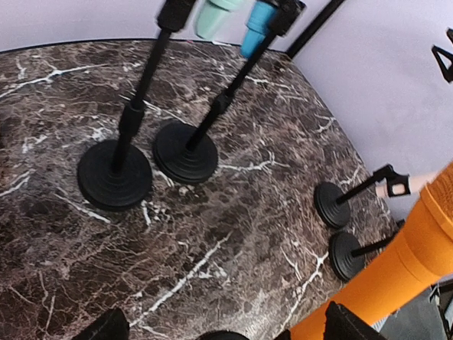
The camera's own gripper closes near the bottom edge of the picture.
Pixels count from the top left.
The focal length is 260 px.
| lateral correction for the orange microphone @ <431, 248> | Right. |
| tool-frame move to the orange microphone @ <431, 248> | 9.5 cm right, then 2.3 cm up, then 1.0 cm forward. |
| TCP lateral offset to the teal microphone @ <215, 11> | 0.7 cm left. |
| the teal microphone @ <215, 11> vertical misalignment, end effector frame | 13.9 cm up. |
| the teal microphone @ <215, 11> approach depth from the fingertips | 15.0 cm. |
